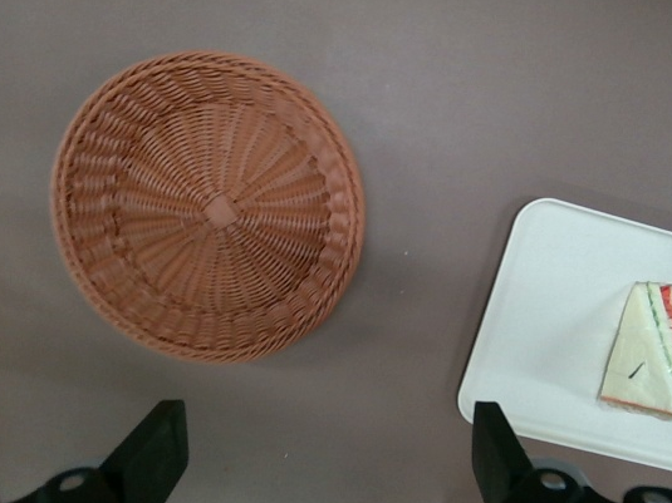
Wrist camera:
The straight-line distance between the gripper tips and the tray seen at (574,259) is 431 millimeters.
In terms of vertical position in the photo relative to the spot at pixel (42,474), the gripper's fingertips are further up.
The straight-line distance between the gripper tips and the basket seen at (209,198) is 380 millimeters.
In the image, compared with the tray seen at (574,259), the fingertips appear lower.
